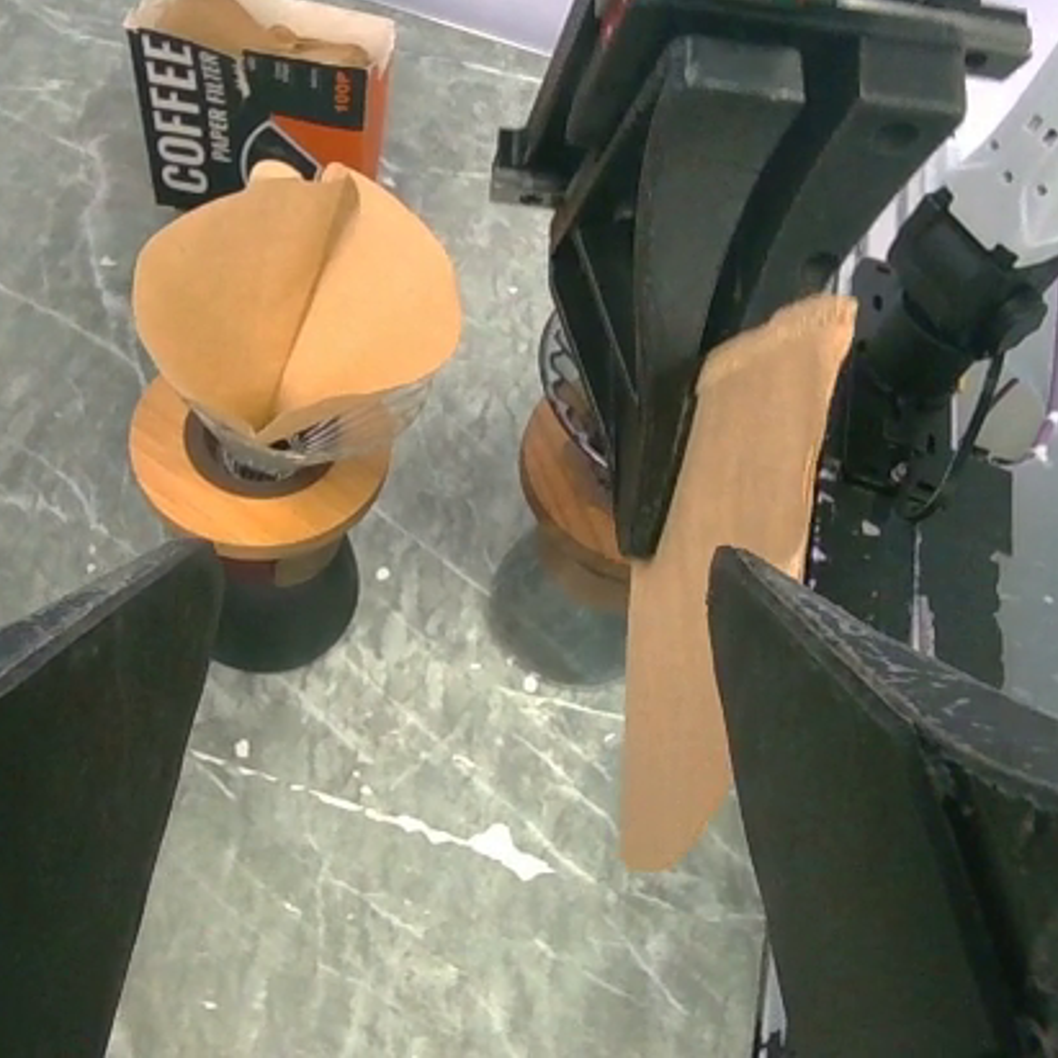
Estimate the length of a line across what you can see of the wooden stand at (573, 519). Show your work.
Physical span ~ 9.3 cm
Opposite edges: (539, 402), (598, 605)
Span in the image = sqrt((598 - 539)**2 + (605 - 402)**2) = 211 px
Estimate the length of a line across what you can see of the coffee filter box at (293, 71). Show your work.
Physical span ~ 14.8 cm
Opposite edges: (139, 98), (393, 55)
Span in the image = sqrt((393 - 139)**2 + (98 - 55)**2) = 258 px
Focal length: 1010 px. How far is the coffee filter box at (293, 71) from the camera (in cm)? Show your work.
Depth = focal length * physical span / span in the image = 1010 * 14.8 / 258 = 57.9 cm
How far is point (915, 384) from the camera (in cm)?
62.9
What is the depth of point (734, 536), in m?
0.20
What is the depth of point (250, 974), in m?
0.41
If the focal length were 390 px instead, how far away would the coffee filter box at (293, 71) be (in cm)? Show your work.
Depth = focal length * physical span / span in the image = 390 * 14.8 / 258 = 22.4 cm
